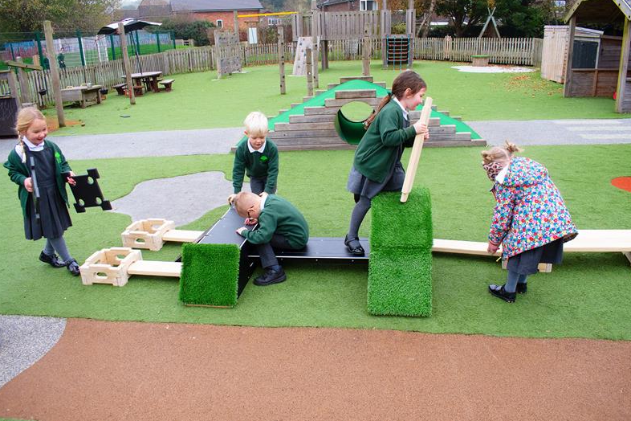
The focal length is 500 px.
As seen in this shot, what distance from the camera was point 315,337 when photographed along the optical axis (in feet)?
13.1

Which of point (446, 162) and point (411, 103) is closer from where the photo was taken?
point (411, 103)

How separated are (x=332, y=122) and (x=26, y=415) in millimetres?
7682

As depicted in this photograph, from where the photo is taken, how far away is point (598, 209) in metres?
6.42

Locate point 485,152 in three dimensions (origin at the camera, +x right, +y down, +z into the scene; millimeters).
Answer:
(1377, -472, 4076)

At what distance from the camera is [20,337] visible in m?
4.24

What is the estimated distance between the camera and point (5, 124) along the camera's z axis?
12925mm

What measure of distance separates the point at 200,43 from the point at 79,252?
4456cm

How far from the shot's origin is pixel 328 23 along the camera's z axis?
24054mm

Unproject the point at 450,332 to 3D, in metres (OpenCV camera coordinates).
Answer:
(1.07, 0.96, 3.98)

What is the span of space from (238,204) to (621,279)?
12.0 feet

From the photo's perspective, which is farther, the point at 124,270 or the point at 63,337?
the point at 124,270

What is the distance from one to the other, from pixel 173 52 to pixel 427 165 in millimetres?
23164

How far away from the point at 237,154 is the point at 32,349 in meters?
2.59

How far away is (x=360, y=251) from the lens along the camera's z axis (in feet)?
16.1

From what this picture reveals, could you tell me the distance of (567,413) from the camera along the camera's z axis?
3.14 metres

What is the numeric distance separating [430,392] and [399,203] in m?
1.75

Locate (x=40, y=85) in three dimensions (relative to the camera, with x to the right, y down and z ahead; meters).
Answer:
(-9.65, -4.38, 17.65)

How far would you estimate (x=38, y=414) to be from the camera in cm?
333

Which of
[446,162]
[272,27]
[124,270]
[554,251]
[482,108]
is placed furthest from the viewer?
[272,27]

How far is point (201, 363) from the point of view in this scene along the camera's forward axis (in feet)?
12.3

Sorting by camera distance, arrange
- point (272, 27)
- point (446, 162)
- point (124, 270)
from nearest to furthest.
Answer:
point (124, 270) → point (446, 162) → point (272, 27)

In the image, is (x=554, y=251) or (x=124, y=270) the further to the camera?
(x=124, y=270)
